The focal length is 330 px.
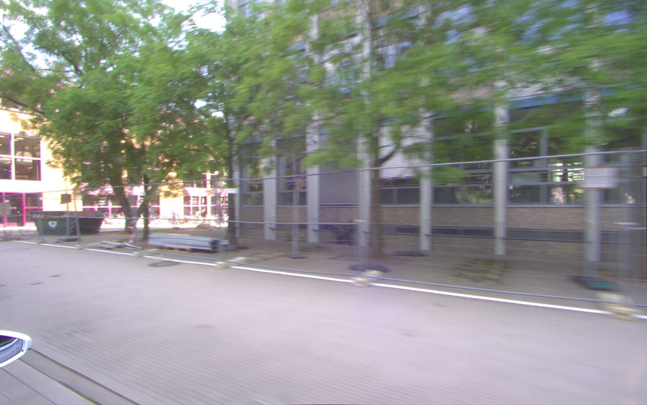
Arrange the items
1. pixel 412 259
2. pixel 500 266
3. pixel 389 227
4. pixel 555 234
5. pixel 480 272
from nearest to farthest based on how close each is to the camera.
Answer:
1. pixel 480 272
2. pixel 500 266
3. pixel 412 259
4. pixel 555 234
5. pixel 389 227

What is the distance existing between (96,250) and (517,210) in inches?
575

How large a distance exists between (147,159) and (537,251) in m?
14.6

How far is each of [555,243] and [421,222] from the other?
4.48 meters

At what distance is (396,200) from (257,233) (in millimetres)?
8116

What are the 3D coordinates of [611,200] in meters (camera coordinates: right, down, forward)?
(9.38, -0.26, 10.79)

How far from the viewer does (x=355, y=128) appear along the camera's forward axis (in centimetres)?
558

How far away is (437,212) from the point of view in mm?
13421

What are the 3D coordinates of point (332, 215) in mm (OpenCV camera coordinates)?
(409, 291, 15927)

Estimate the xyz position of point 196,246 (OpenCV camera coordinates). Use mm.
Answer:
(-3816, 1085, 9918)

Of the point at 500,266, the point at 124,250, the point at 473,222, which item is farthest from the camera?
the point at 473,222

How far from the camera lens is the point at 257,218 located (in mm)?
18436

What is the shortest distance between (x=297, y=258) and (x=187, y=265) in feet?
8.93

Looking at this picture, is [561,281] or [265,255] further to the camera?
[265,255]

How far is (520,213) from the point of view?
39.2 feet

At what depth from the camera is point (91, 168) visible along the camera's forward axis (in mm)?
11596

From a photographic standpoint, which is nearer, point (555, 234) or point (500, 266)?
point (500, 266)

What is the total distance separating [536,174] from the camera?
1188 centimetres

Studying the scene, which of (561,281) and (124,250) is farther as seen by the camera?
(124,250)

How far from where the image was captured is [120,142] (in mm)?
13037

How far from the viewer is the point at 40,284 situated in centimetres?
650

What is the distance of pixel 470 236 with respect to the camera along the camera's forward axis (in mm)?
12796

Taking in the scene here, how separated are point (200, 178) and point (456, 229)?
9631mm
